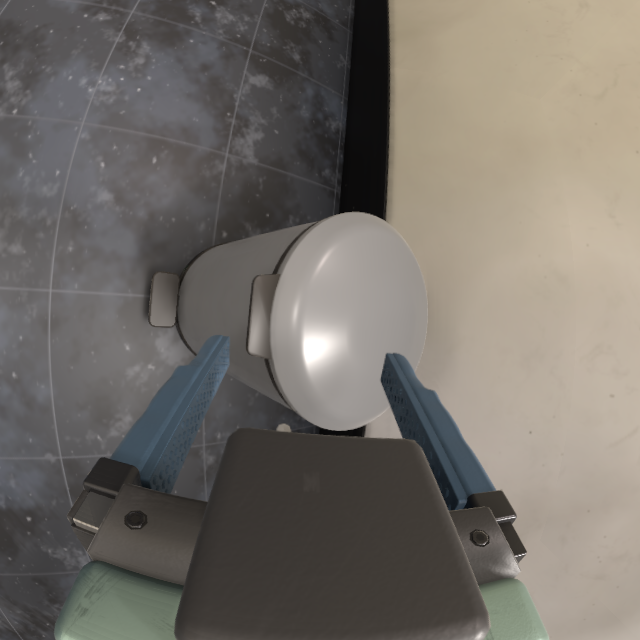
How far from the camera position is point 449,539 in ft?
0.099

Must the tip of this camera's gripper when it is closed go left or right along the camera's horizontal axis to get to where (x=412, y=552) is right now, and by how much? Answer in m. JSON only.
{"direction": "right", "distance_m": 0.017}

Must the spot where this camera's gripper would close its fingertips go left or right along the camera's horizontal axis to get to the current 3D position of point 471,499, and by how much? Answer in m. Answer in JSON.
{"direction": "right", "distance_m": 0.047}

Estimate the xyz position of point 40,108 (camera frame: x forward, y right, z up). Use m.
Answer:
(0.332, -0.489, 0.370)

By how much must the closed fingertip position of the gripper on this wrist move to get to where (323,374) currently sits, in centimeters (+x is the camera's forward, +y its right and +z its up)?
(13.4, 1.0, -3.0)

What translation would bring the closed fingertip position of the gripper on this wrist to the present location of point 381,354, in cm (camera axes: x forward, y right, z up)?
(16.9, 7.1, -1.6)

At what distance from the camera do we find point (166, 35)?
44.3cm

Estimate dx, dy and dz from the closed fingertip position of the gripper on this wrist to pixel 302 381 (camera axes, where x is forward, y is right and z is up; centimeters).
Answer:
(12.8, -0.9, -3.6)

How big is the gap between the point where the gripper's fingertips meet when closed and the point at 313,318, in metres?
0.124

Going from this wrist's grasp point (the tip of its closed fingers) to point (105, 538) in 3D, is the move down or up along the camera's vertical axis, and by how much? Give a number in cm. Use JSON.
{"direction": "down", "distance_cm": 1.8}

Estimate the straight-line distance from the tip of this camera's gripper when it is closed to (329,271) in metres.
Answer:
0.145

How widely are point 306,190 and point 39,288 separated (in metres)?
0.596

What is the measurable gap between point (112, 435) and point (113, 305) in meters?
0.240

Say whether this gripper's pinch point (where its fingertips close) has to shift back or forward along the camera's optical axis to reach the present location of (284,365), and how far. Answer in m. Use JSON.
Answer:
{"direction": "forward", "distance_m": 0.123}

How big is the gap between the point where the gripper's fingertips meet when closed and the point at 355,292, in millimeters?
153

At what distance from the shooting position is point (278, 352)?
0.287 m

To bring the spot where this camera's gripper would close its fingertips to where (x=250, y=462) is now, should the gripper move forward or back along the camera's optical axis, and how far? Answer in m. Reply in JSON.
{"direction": "back", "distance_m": 0.127}

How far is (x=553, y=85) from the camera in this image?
0.370m

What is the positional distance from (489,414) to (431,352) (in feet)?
0.534

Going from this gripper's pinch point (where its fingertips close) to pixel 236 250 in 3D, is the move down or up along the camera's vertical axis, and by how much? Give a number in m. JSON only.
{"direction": "up", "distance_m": 0.114}
